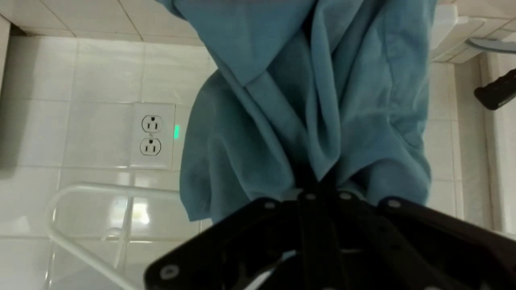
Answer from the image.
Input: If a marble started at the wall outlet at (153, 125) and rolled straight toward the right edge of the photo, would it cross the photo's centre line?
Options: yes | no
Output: yes
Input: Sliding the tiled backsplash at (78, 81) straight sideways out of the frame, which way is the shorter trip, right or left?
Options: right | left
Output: left
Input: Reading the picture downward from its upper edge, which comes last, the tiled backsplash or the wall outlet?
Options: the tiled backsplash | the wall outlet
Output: the wall outlet
